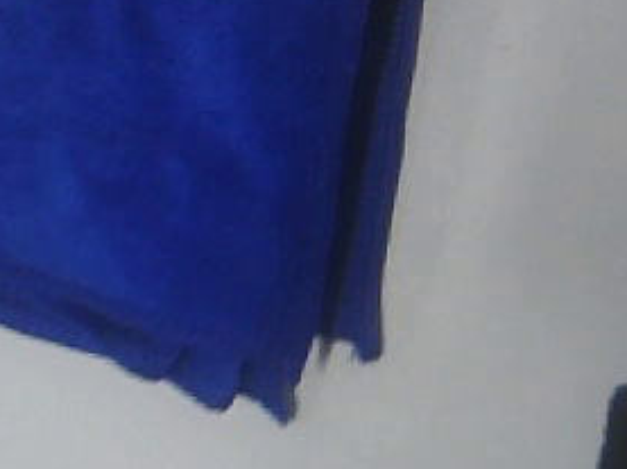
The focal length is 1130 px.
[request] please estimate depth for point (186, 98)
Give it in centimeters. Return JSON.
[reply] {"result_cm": 28.4}
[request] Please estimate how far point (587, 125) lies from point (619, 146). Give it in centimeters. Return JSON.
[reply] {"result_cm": 0.8}
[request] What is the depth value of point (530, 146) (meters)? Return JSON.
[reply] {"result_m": 0.273}
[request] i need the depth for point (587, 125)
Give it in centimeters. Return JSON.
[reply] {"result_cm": 26.9}
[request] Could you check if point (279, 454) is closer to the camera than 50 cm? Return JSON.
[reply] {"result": true}
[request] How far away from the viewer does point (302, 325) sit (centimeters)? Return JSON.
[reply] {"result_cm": 29.0}
